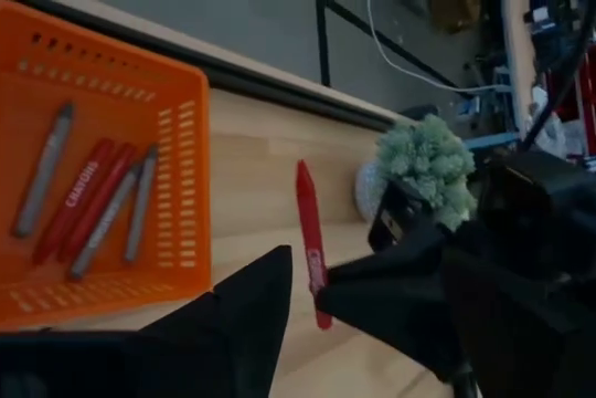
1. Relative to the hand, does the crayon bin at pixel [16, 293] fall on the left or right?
Left.
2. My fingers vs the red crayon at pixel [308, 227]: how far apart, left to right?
Around 2.2 centimeters to the left.
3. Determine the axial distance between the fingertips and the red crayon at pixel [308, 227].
Something like 3.2 centimeters.
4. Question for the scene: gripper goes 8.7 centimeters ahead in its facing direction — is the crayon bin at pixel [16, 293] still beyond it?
nope
